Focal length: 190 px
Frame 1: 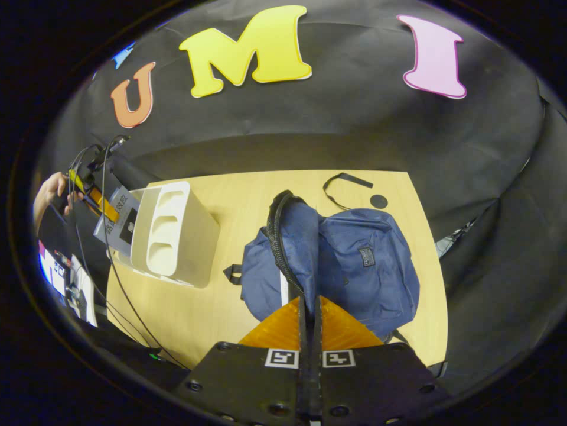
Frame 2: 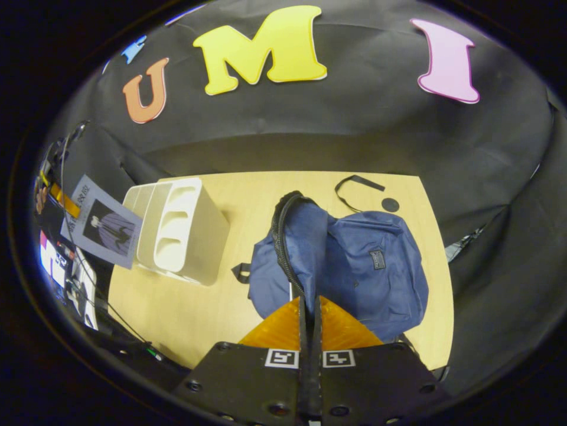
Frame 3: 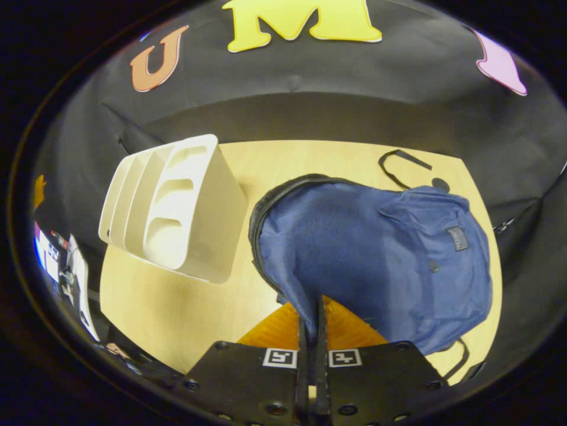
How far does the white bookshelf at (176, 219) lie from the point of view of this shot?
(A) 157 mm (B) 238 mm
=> (B)
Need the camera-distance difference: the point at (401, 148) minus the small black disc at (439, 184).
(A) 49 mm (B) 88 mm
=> (B)
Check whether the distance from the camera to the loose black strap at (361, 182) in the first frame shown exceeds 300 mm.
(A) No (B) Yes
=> (B)
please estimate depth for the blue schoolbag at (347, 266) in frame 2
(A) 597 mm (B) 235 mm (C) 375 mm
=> (C)
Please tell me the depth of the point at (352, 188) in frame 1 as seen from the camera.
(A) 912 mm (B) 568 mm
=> (B)
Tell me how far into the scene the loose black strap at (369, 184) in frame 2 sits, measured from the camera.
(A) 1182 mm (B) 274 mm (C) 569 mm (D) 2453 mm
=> (C)
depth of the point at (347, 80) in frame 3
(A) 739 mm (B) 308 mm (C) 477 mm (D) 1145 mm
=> (B)
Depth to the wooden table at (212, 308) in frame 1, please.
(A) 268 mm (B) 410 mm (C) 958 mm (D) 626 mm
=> (B)
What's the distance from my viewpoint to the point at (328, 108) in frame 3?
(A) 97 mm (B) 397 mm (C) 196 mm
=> (B)
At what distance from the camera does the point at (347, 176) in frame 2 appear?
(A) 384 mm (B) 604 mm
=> (B)
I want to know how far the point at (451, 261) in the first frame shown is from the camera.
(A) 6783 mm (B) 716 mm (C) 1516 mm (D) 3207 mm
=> (B)
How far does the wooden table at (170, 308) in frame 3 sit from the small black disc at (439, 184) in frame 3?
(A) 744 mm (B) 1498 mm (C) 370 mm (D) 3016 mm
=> (A)
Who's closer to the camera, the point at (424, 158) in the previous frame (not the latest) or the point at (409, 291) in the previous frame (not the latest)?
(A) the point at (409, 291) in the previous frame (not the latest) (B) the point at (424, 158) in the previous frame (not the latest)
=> (A)
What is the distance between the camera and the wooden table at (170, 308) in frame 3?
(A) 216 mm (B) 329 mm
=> (B)
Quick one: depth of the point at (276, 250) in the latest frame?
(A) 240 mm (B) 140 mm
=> (B)
